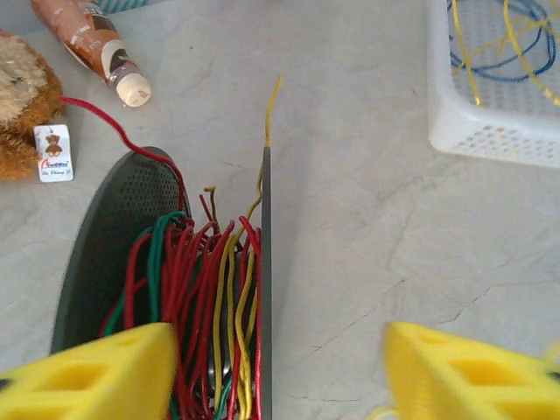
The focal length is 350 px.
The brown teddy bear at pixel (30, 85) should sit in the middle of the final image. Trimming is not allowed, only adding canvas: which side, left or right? Left
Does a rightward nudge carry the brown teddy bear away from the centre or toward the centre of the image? Toward the centre
